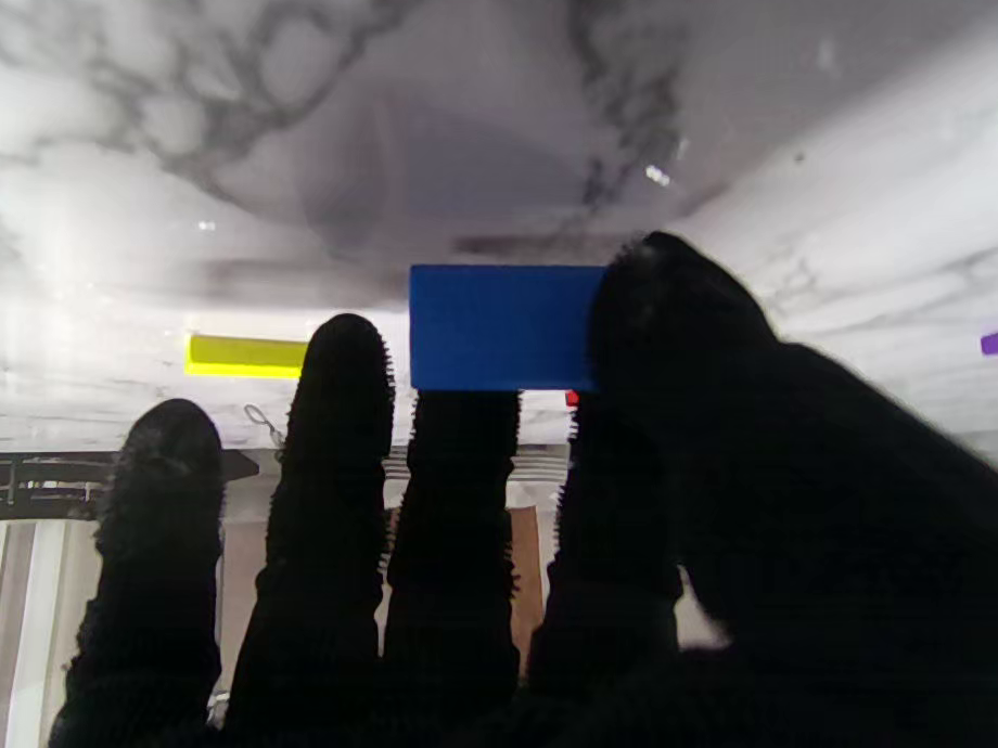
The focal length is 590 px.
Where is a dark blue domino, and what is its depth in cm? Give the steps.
Pixel: (498, 327)
Endpoints: (507, 266), (507, 391)
Apparent size = 391 − 266 = 125 px
Actual size ≈ 2.3 cm
Depth = focal length × actual size / apparent size = 590 × 2.3 / 125 = 10.9 cm
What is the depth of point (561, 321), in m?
0.106
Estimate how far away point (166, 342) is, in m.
0.162
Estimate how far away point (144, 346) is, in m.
0.164
